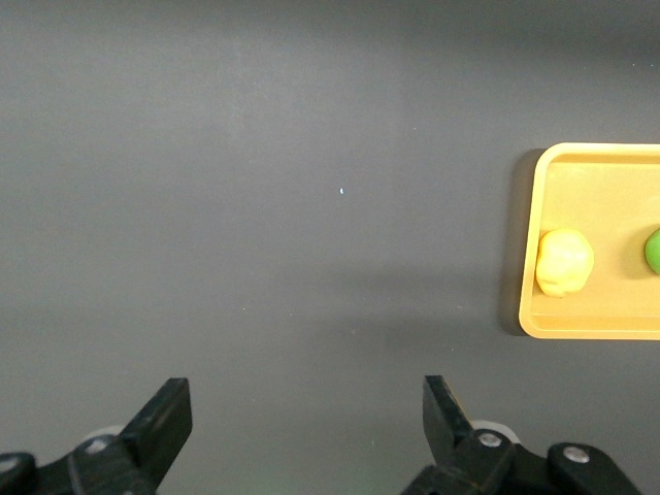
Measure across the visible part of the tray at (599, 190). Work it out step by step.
True span ≈ 26.1 cm
Edge pixels: (589, 143), (589, 337)
Span in pixels = 337 − 143 = 194 px
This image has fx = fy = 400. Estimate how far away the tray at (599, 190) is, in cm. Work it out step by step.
Distance = focal length × true span / span in pixels = 400 × 26.1 / 194 = 53.8 cm
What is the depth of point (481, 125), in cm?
51.9
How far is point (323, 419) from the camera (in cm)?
60.1
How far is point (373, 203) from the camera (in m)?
0.54
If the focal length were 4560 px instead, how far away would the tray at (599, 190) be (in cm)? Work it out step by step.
Distance = focal length × true span / span in pixels = 4560 × 26.1 / 194 = 613.5 cm
